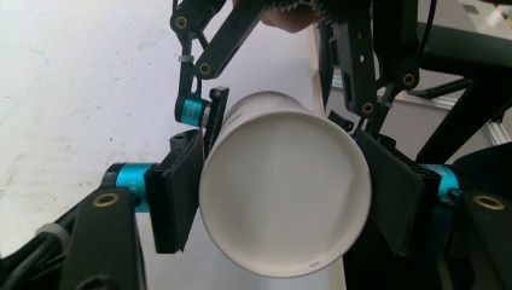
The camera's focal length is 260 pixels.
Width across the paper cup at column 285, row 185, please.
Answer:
~5 centimetres.
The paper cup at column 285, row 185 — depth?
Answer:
~8 centimetres.
